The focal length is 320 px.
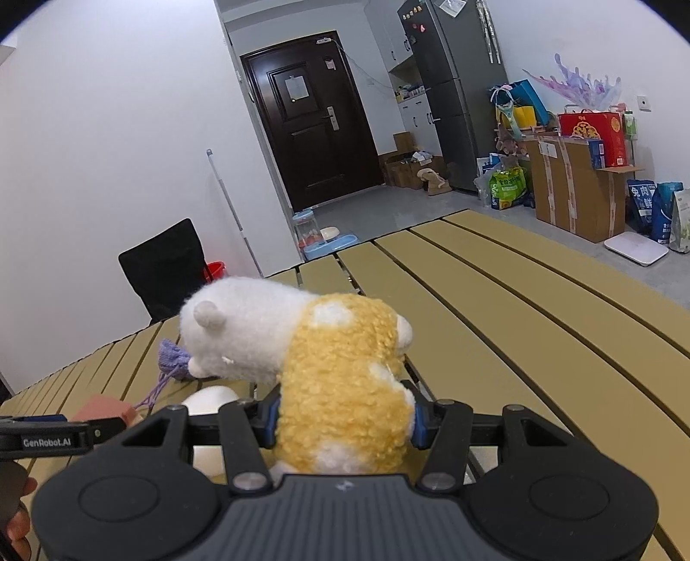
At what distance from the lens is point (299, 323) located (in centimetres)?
12.4

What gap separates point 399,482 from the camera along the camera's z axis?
0.056 m

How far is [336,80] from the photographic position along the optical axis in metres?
3.055

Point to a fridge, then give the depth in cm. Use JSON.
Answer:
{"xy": [453, 85], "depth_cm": 181.6}

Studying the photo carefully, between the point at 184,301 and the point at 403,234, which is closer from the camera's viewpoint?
the point at 403,234

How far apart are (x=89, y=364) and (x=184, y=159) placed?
1.278 metres

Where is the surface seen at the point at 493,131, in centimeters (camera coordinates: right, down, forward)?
(110.6, -135.7, 194.3)

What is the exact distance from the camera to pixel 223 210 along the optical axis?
57.70 inches

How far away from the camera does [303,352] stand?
0.368 ft

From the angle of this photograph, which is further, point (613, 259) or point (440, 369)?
point (613, 259)

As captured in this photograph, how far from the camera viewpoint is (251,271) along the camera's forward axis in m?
1.629

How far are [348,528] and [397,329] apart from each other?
95mm

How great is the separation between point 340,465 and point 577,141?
162.1 centimetres

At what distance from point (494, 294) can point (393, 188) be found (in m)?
3.460

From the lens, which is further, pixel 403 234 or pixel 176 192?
pixel 176 192

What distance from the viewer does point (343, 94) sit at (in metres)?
3.146

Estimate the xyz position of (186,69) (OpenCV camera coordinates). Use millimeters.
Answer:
(-793, -1203, 1098)

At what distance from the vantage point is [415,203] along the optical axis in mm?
2614

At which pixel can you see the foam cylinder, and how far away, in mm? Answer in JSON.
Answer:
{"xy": [211, 398], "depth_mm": 196}
